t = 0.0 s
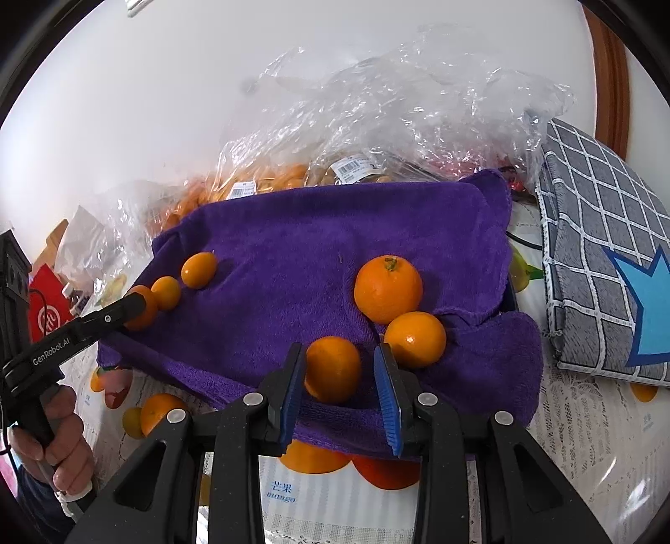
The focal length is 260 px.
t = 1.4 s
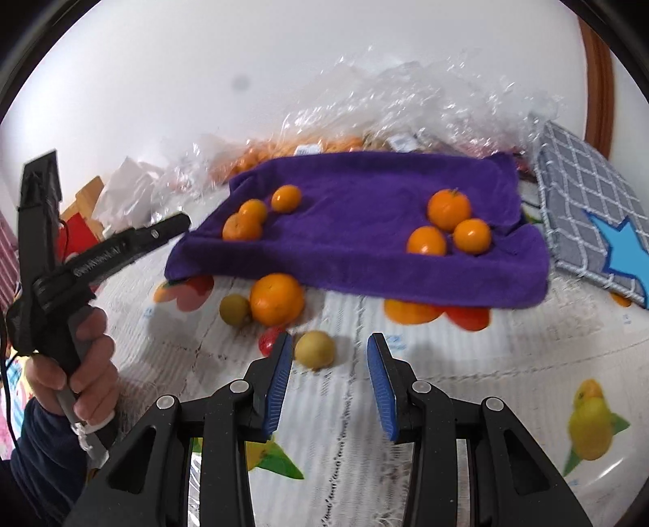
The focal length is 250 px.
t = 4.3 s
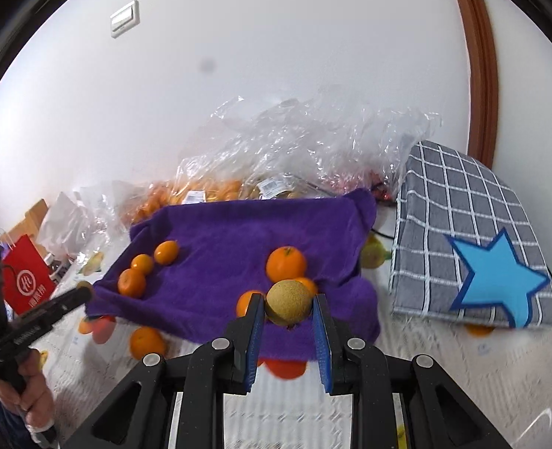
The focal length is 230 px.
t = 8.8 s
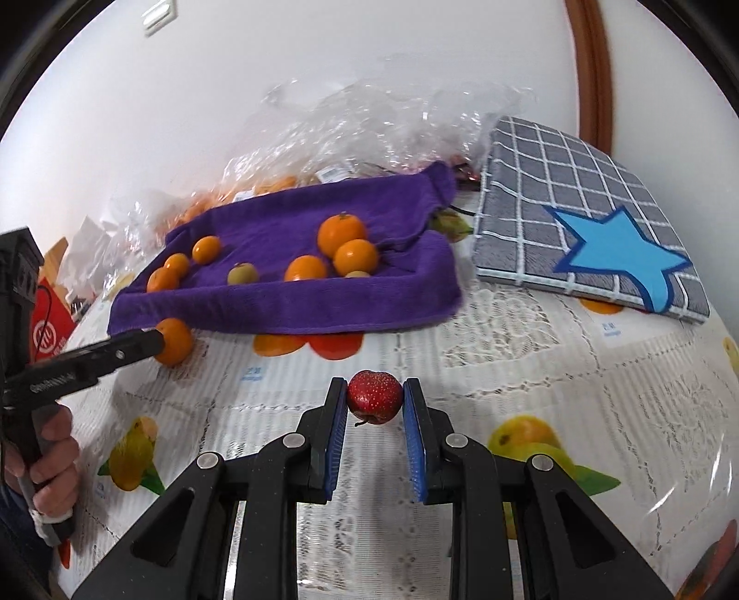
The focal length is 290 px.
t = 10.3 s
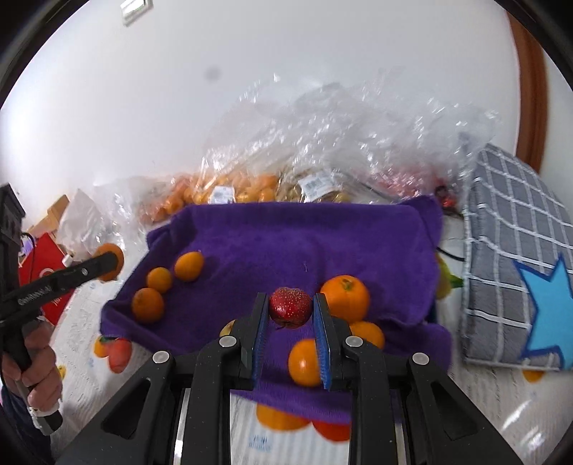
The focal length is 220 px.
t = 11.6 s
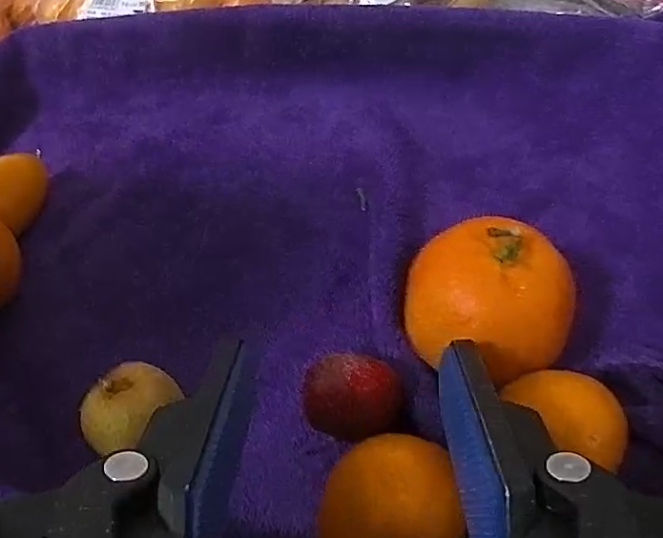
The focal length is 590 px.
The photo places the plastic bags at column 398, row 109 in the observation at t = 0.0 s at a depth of 25.4 cm.
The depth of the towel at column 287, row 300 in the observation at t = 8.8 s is 17.9 cm.
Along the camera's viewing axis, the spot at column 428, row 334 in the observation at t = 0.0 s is 12.2 cm out.
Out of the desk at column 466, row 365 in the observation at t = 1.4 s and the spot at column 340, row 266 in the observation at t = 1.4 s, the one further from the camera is the spot at column 340, row 266 in the observation at t = 1.4 s.
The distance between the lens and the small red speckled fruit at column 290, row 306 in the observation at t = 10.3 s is 10.9 cm.
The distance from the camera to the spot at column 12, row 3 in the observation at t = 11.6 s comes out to 33.0 cm.
